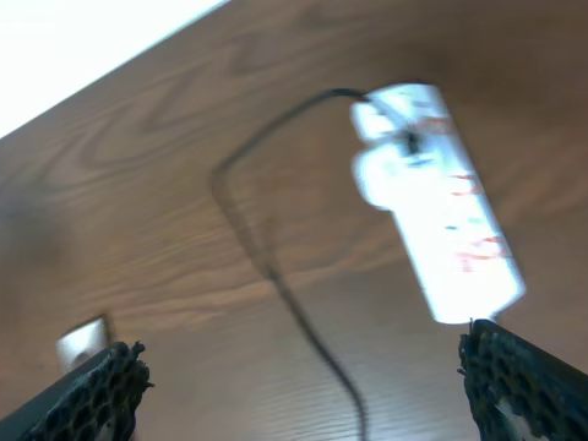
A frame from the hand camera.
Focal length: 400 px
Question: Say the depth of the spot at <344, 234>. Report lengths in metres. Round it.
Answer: 0.38 metres

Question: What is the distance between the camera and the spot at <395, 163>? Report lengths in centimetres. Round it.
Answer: 31 centimetres

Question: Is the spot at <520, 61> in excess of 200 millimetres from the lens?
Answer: yes

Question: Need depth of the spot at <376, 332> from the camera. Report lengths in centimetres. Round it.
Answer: 35 centimetres

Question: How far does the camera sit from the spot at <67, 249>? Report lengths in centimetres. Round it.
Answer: 50 centimetres

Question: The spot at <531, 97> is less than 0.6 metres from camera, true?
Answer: yes

